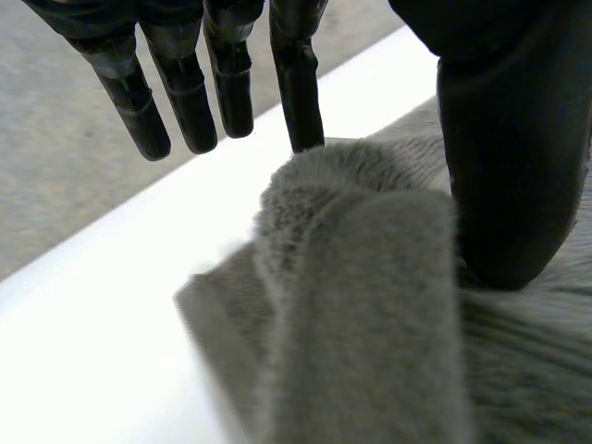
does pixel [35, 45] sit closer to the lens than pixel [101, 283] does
No.
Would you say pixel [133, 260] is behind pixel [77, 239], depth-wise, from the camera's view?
No.
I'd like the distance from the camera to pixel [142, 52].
19.2 inches.
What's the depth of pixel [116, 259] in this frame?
15.1 inches.
